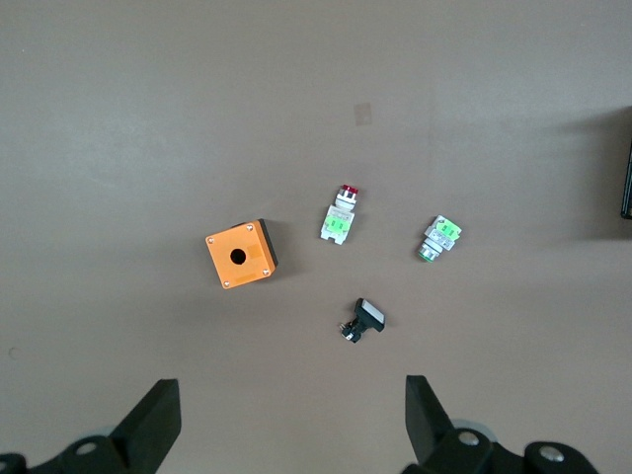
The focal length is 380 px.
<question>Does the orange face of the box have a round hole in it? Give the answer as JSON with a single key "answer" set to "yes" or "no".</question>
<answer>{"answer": "yes"}</answer>
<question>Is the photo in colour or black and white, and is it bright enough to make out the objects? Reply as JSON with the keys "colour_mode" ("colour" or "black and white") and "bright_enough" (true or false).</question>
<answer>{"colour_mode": "colour", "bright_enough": true}</answer>
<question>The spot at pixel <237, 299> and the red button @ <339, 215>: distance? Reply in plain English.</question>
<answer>From the spot at pixel <237, 299> to the red button @ <339, 215> it is 20.8 cm.</answer>
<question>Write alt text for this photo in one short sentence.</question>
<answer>An orange and black box with a round hole and a few small parts lie on a plain grey surface, with black gripper fingers at the bottom edge.</answer>
